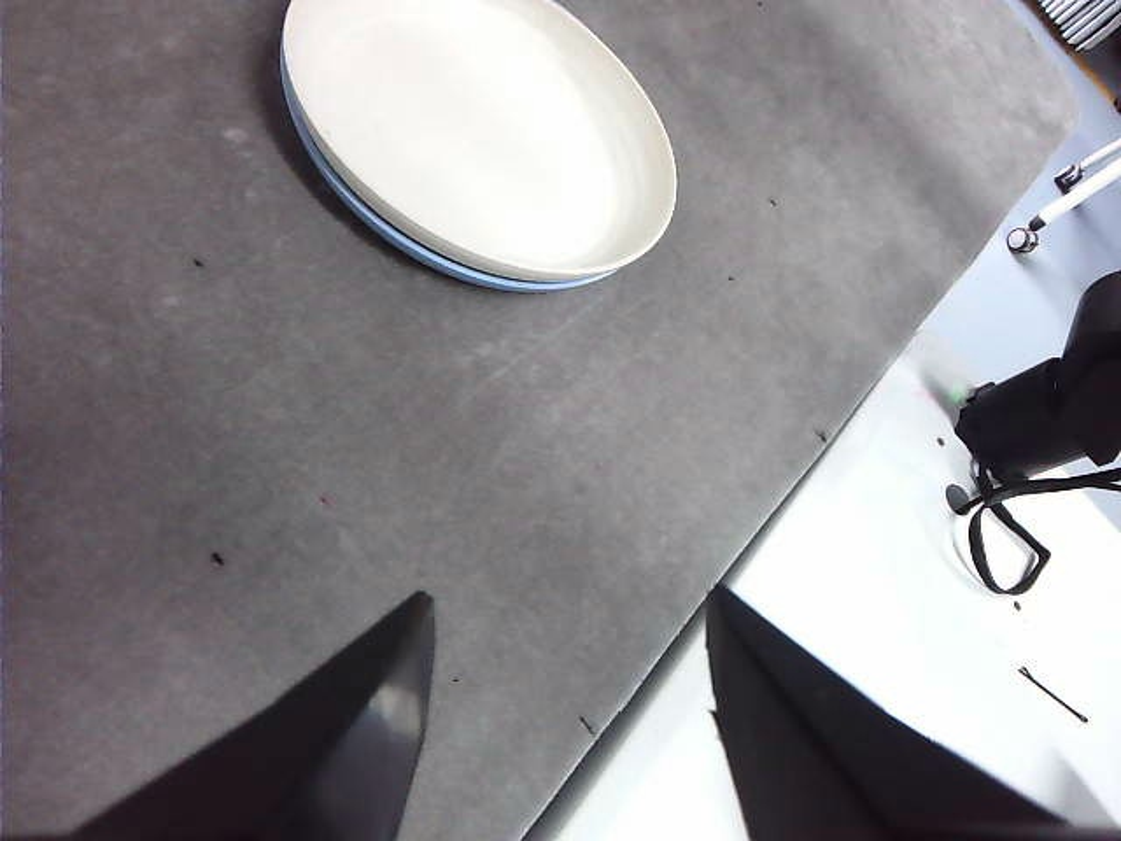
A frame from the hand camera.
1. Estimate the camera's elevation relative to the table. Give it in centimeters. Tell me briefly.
It's 30.9 centimeters up.
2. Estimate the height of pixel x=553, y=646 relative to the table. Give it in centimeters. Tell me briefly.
It's 0.0 centimeters up.
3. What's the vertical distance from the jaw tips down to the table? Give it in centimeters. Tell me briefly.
I'd estimate 19.8 centimeters.
